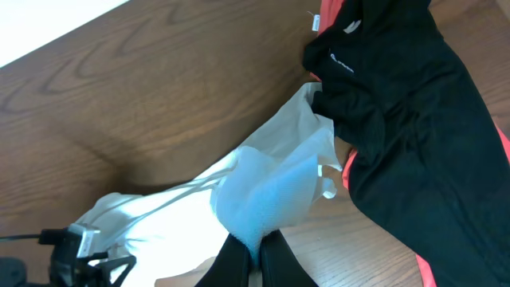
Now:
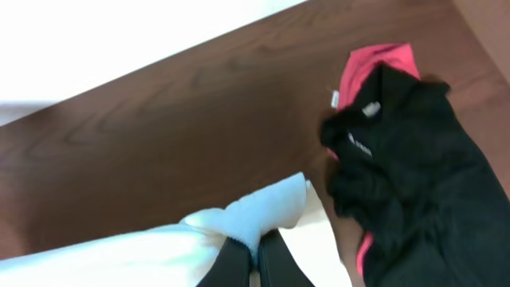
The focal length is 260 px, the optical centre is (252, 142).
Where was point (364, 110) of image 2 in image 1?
[346, 29]
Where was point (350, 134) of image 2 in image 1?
[332, 55]
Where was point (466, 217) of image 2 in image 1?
[445, 123]
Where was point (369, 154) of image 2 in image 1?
[351, 71]
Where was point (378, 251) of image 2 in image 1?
[363, 162]
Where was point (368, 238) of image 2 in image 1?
[353, 154]
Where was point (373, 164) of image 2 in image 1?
[355, 81]
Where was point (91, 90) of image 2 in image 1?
[62, 36]
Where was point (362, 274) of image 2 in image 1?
[347, 186]
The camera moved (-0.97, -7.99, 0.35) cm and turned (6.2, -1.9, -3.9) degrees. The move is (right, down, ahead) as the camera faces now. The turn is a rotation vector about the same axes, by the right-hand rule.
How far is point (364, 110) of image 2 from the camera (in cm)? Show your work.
Match in image 1: (346, 29)
Lens distortion: small
Without the rotation = (346, 29) rotated by (-6.2, 1.9, 3.9) degrees = (358, 66)
Disparity in y = 66 - 110 = -44 px
Pixels from centre = 66 - 142 = -76 px
Depth = (focal length * move down - pixels from centre * move ahead) / disparity = (260 * (-7.99) - (-76) * 0.35) / (-44) = (-2077.4 - (-26.6)) / (-44) = -2050.8 / (-44) = 46.6 cm
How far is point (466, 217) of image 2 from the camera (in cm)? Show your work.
Match in image 1: (445, 123)
Lens distortion: small
Without the rotation = (445, 123) rotated by (-6.2, 1.9, 3.9) degrees = (459, 165)
Disparity in y = 165 - 217 = -52 px
Pixels from centre = 165 - 142 = 23 px
Depth = (focal length * move down - pixels from centre * move ahead) / disparity = (260 * (-7.99) - 23 * 0.35) / (-52) = (-2077.4 - 8.05) / (-52) = -2085.45 / (-52) = 40.1 cm
